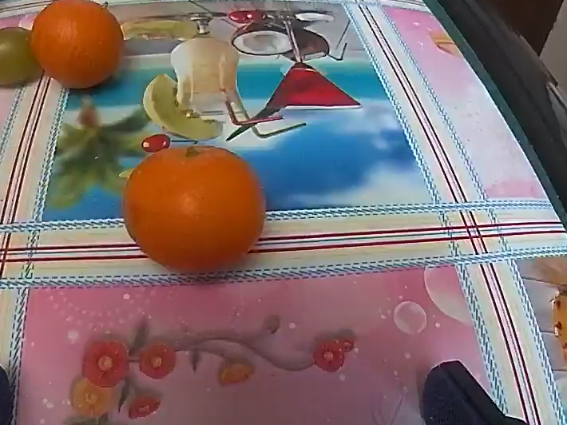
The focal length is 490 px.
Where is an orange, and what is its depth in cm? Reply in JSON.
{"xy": [192, 202], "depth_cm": 10.9}
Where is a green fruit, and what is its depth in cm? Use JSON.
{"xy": [9, 61], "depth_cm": 16.9}
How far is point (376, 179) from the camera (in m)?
0.152
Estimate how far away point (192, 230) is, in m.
0.109
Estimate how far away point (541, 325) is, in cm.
11.9
